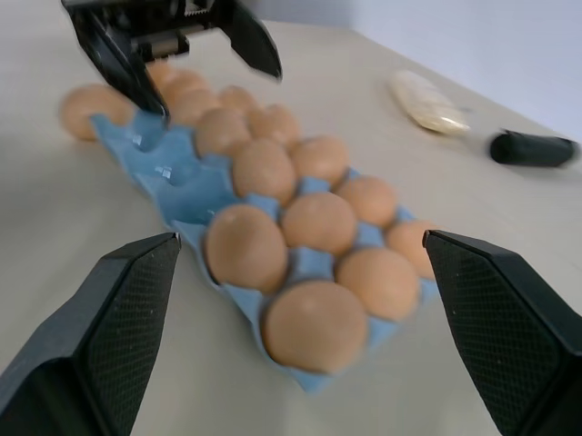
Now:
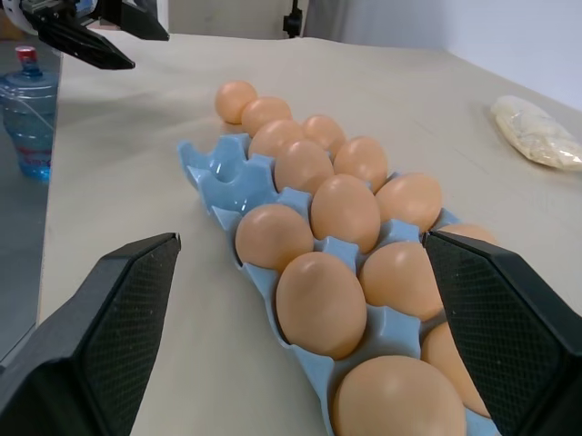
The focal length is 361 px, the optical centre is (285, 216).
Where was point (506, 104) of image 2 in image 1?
[402, 77]
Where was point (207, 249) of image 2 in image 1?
[134, 217]
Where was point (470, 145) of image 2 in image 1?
[373, 114]
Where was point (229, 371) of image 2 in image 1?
[169, 320]
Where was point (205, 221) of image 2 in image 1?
[129, 191]
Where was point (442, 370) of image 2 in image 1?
[351, 291]
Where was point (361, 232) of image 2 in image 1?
[279, 188]
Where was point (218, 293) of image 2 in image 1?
hidden
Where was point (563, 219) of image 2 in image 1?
[447, 174]
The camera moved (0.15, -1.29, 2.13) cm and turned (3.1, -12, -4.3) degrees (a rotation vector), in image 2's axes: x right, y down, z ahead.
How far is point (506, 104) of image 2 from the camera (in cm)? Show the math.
Match in image 1: (402, 77)
Lens distortion: small
Corrected for the turn = (402, 77) rotated by (-3.1, 12, 4.3) degrees = (500, 99)
Parallax in x = 500 - 506 = -6 px, too small to triangulate
Estimated depth ~ 50.2 cm
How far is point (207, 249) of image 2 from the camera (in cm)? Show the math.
Match in image 1: (134, 217)
Lens distortion: small
Corrected for the turn = (134, 217) rotated by (-3.1, 12, 4.3) degrees = (216, 228)
Parallax in y = 228 - 249 = -21 px
Pixels from centre = 228 - 216 = 12 px
Depth = (focal length * move down - pixels from centre * move ahead) / parallax = (361 * (-1.29) - 12 * 2.13) / (-21) = (-465.69 - 25.56) / (-21) = -491.25 / (-21) = 23.4 cm
